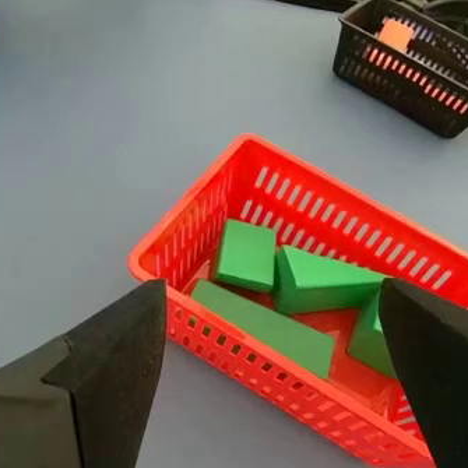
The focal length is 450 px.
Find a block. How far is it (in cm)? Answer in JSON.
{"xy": [298, 341], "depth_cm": 21.9}
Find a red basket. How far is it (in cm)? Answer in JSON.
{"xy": [260, 187], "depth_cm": 25.7}
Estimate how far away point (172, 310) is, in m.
0.195
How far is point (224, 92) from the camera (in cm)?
36.7
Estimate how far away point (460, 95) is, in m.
0.376
